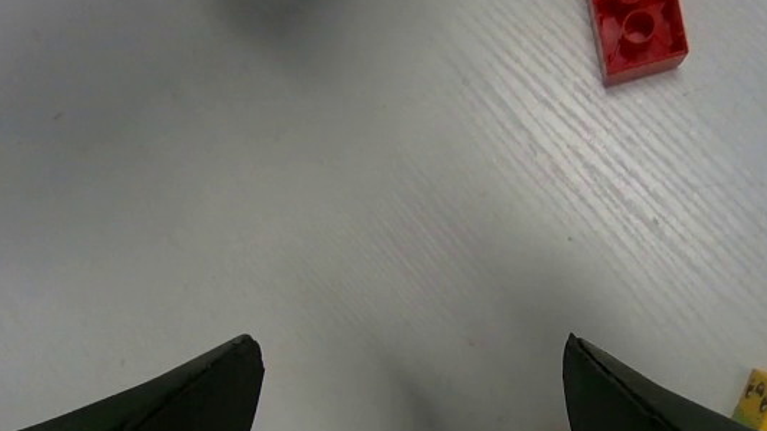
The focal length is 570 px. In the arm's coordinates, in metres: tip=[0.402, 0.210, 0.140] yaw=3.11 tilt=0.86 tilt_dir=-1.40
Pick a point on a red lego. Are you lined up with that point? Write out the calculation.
Red lego: at (638, 22)
Spot straight below the gripper: (481, 310)
Gap right in the image ≈ 0.066 m
Gap up in the image ≈ 0.121 m
Image right, in the arm's axes = (cos(yaw), sin(yaw)) = (cos(3.11), sin(3.11)) = (-1.000, 0.032)
Image up, in the arm's axes = (-sin(yaw), cos(yaw)) = (-0.032, -1.000)
Move = gap right × image right + gap up × image up = 0.066 × (-1.000, 0.032) + 0.121 × (-0.032, -1.000) = (-0.070, -0.119) m
Goal = tip + move = (0.402, 0.210) + (-0.070, -0.119) = (0.332, 0.091) m
Length of the move = √((-0.070)² + (-0.119)²) = 0.138 m
Lined up (within 0.02 m)? 0.138 ≥ 0.02, so no
